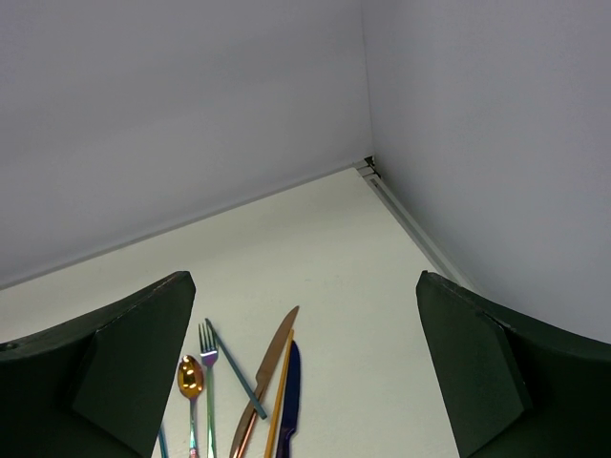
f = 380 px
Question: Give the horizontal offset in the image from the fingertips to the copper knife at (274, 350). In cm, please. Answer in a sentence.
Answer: The sideways correction needed to align the end effector with the copper knife at (274, 350) is 3.7 centimetres left.

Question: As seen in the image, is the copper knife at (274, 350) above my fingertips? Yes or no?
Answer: No.

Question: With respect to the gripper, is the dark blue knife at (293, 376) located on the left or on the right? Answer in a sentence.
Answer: To bring the tool in line with the dark blue knife at (293, 376), nudge it left.

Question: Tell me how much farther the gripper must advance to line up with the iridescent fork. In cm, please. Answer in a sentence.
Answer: The along-axis distance from the fingertips to the iridescent fork works out to 12.7 centimetres.

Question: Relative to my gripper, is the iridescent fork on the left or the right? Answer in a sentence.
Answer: The iridescent fork lies to the gripper's left.

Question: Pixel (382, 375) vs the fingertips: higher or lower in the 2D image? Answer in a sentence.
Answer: Pixel (382, 375) is lower in the 2D image.

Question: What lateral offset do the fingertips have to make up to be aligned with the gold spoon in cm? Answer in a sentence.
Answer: The left-right offset of the gold spoon with respect to the end effector is 14.3 centimetres left.

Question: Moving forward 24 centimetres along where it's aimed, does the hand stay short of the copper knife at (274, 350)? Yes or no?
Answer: No.

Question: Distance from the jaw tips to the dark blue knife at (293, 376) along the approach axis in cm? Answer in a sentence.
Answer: Projected onto the approach axis, the distance from the fingertips to the dark blue knife at (293, 376) comes to 8.4 centimetres.

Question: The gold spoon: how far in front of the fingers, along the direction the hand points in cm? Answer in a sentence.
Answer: Along where the gripper points, the separation between its tips and the gold spoon is 8.5 centimetres.

